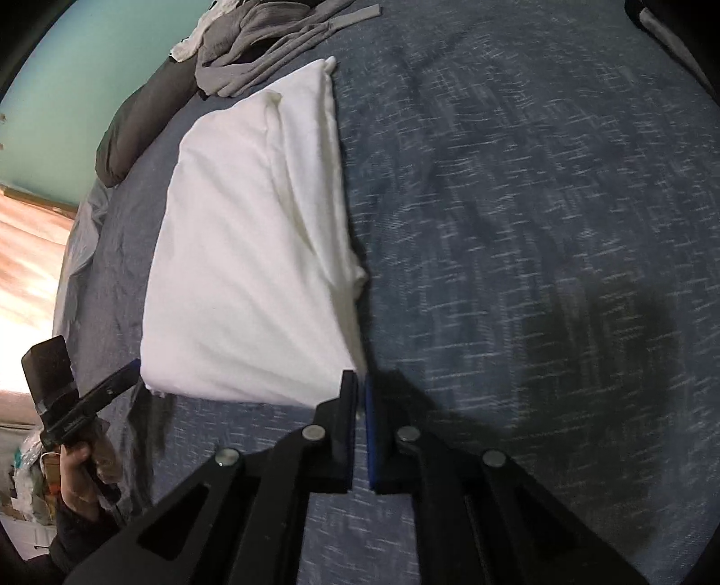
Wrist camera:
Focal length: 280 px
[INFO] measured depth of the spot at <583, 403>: 72 millimetres
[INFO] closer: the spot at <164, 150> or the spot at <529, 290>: the spot at <529, 290>
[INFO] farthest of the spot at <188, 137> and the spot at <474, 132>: the spot at <188, 137>
